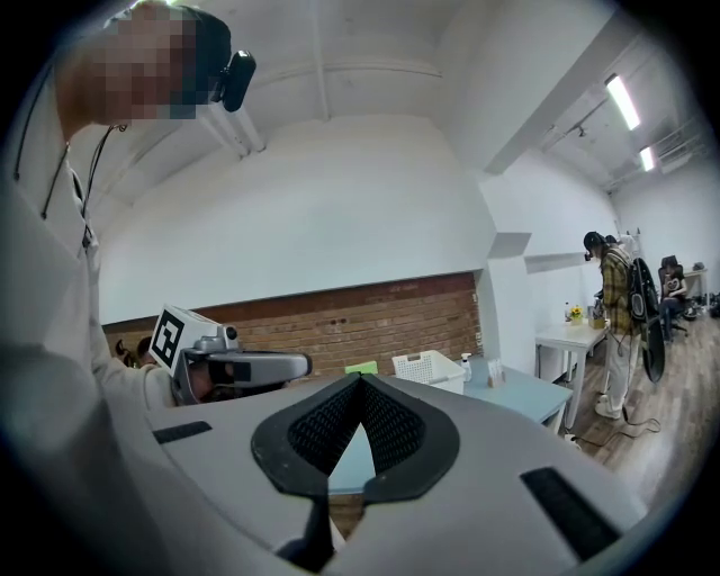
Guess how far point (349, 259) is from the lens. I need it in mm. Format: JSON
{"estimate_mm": 1069}

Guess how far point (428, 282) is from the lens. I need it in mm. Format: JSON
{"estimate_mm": 1211}

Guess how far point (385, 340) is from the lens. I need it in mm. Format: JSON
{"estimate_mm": 1169}

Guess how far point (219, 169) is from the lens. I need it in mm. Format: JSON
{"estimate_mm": 1117}

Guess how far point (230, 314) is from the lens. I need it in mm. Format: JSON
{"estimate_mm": 1157}

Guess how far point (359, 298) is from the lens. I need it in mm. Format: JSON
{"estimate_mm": 1191}

